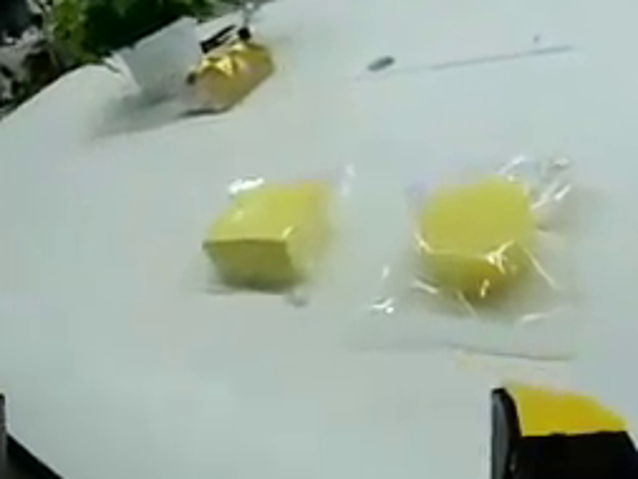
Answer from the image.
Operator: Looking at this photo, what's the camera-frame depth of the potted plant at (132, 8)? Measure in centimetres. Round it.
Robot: 89cm
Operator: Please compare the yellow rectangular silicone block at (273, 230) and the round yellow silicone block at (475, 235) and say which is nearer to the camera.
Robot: the round yellow silicone block
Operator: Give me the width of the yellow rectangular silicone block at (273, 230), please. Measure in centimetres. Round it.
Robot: 10cm
